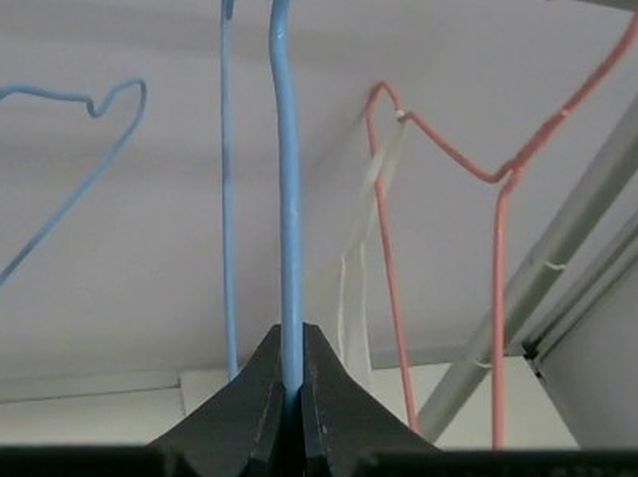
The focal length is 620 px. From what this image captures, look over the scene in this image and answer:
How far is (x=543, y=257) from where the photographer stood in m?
0.35

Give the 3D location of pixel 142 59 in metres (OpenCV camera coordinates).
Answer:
(-0.114, -0.115, 0.403)

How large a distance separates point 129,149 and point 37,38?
0.10 meters

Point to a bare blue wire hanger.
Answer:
(288,129)

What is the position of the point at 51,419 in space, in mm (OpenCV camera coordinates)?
(-245, 165, 553)

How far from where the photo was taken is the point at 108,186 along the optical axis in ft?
1.52

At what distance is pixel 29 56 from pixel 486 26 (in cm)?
31.7

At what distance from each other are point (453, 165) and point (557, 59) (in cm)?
12.0

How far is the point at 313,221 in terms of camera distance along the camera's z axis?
21.99 inches

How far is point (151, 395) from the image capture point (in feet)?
1.99

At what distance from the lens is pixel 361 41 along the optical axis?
445mm

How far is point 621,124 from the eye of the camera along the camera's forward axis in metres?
0.30

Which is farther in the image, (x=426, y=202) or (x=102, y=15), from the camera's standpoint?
(x=426, y=202)

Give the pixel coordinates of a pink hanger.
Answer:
(505, 178)

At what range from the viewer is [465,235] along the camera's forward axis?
64.3cm

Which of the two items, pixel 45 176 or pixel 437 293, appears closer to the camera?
pixel 45 176

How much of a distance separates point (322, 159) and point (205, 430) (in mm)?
437

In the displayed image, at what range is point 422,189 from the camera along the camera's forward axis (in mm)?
575

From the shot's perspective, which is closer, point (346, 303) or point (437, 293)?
point (346, 303)
